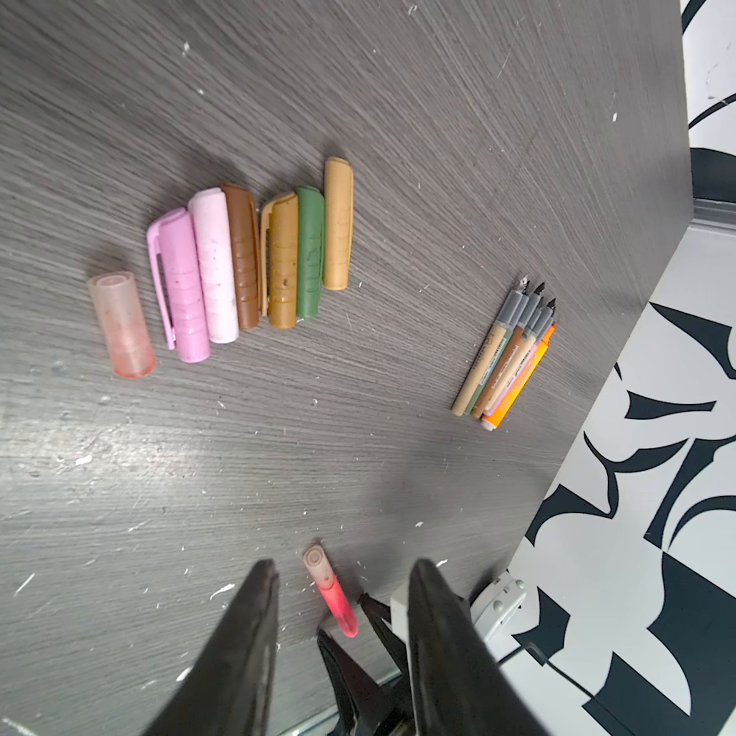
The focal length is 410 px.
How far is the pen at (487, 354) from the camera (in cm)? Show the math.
True size ≈ 12.4 cm
Endpoints: (457, 415), (525, 278)
Size in the image = √((525 - 457)² + (415 - 278)²) = 153 px
Depth = focal length · true size / size in the image = 410 · 12.4 / 153 = 33.2 cm
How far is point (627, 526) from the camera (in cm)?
65.9
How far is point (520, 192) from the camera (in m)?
0.310
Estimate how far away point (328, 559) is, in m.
0.327
